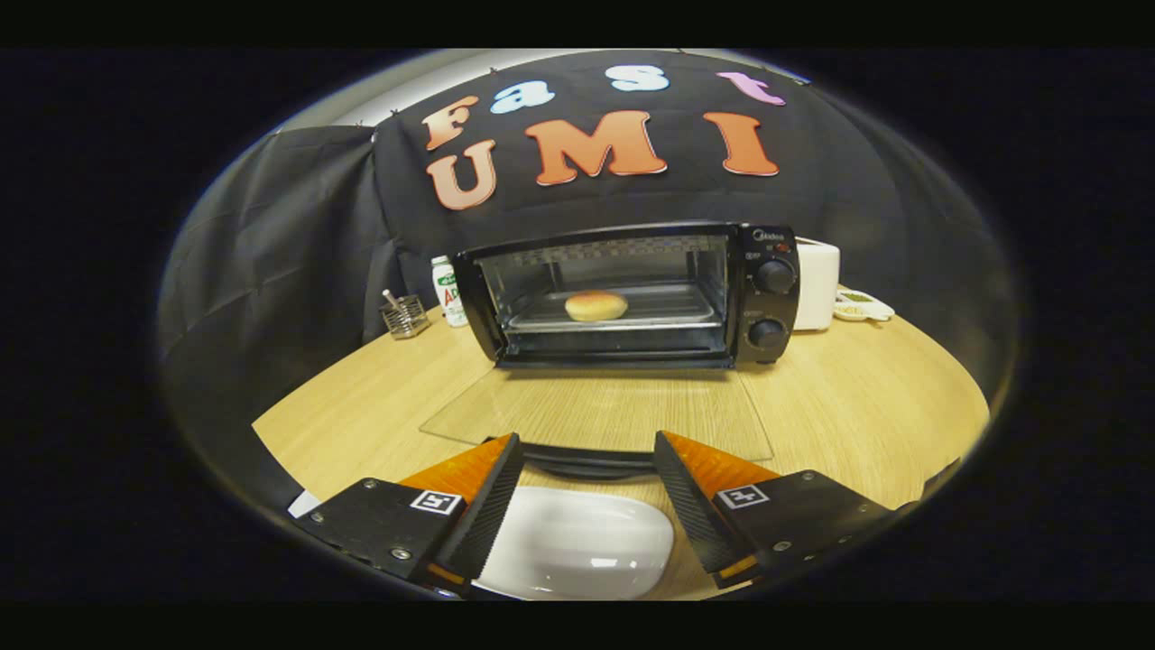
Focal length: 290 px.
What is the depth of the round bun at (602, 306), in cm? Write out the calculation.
Physical size ≈ 7.1 cm
Edges: (565, 306), (627, 306)
Size in pixels = 627 - 565 = 62 px
Distance = focal length × physical size / size in pixels = 290 × 7.1 / 62 = 33.2 cm
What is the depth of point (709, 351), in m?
0.300
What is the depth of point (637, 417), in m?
0.278
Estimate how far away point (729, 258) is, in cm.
24.8
